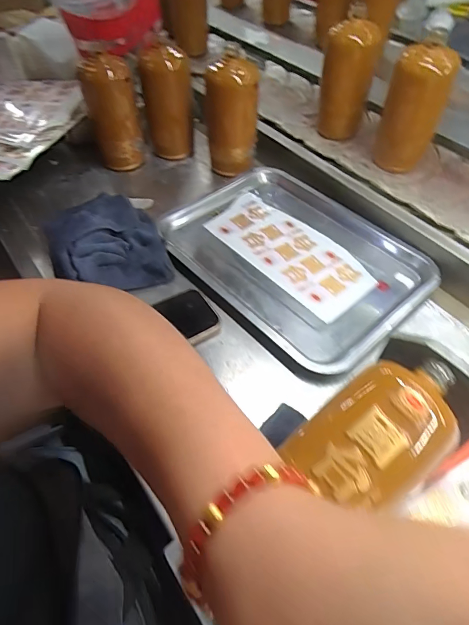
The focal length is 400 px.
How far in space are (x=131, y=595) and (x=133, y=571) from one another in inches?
0.87

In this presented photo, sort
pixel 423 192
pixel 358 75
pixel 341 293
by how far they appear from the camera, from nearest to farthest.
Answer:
1. pixel 341 293
2. pixel 423 192
3. pixel 358 75

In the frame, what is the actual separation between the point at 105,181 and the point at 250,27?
64.8 cm

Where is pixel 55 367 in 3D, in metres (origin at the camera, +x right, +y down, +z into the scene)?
(-0.110, 0.034, 0.246)

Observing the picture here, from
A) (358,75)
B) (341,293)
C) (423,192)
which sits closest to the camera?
(341,293)

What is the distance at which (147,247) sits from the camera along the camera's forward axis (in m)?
0.550

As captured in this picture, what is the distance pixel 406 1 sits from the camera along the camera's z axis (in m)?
0.995

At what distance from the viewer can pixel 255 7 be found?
3.712 ft

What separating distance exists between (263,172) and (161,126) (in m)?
0.281

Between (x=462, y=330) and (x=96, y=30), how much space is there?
70.3 centimetres

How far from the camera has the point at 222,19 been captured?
1.059 m

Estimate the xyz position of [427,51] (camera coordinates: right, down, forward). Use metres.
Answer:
(0.261, -0.353, 0.535)

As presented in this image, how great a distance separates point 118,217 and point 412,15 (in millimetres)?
986

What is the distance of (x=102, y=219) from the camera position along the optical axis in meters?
0.562

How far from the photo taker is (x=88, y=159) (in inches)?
29.25

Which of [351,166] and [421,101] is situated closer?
[421,101]

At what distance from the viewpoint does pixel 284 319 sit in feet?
1.662

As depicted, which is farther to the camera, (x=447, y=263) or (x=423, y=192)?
(x=423, y=192)

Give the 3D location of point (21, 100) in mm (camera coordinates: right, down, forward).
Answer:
(-380, -380, 710)

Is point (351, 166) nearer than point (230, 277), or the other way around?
point (230, 277)

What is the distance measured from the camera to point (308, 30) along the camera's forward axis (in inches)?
45.55

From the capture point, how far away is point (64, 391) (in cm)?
24.8

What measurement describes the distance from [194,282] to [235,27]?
88.6 cm
